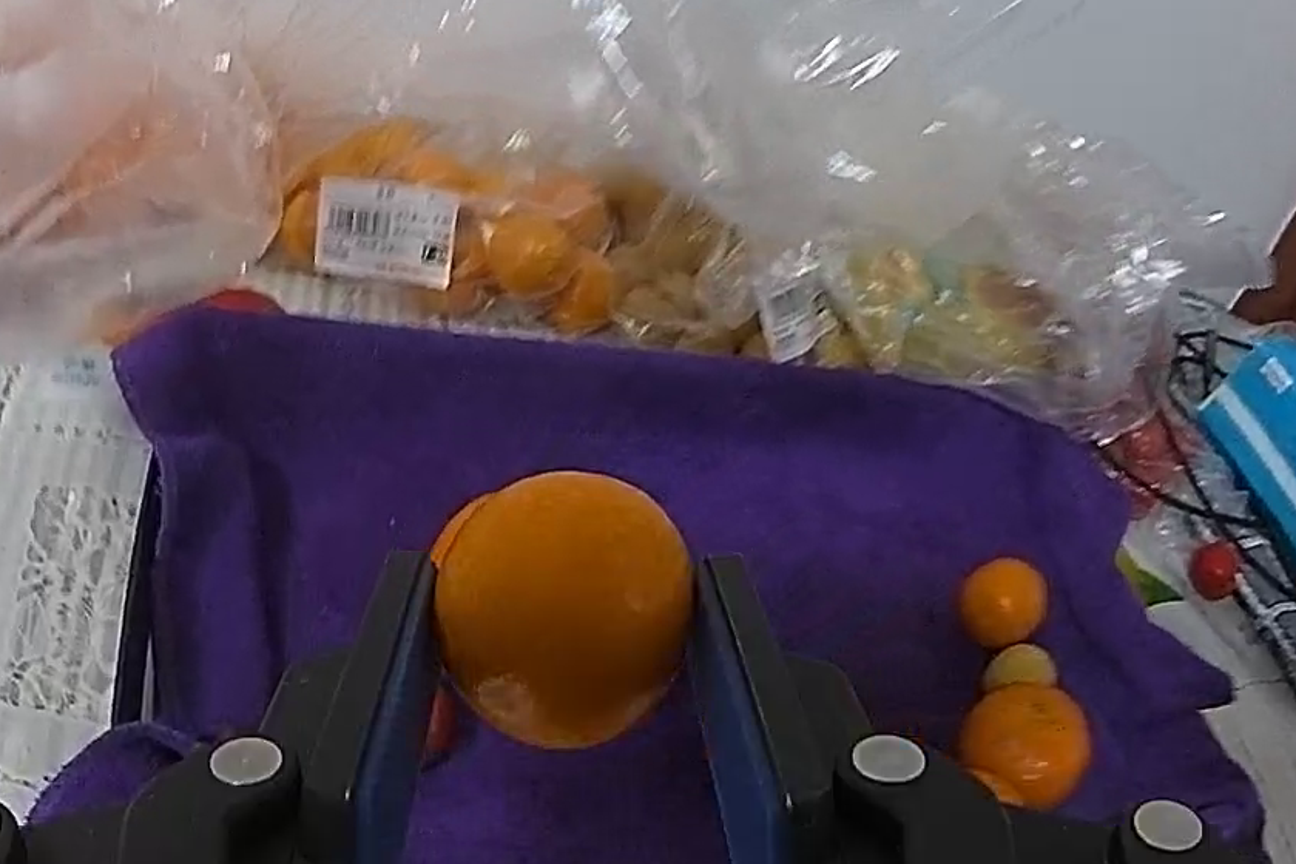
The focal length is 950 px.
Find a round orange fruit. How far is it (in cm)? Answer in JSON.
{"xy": [565, 574], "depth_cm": 10.5}
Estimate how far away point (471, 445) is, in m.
0.310
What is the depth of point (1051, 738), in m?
0.236
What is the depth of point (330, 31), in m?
0.254
